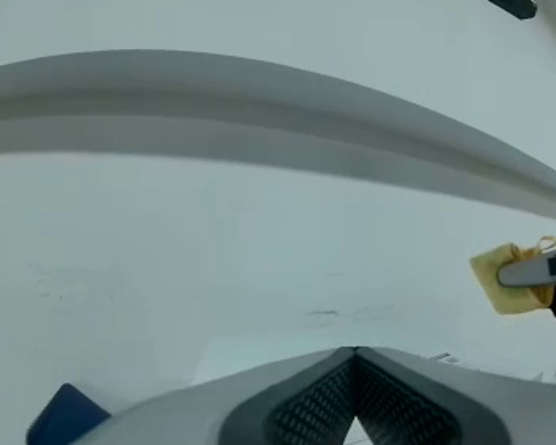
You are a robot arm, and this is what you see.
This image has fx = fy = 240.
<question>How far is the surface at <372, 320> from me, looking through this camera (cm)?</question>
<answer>approximately 56.6 centimetres</answer>
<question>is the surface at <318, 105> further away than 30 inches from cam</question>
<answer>no</answer>
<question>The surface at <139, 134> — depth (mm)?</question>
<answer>approximately 551 millimetres</answer>
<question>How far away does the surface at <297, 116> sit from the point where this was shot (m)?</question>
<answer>approximately 0.596 metres</answer>
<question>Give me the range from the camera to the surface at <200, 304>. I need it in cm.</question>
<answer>approximately 52.9 centimetres</answer>
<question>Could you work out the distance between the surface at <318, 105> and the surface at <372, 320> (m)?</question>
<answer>approximately 0.576 metres</answer>
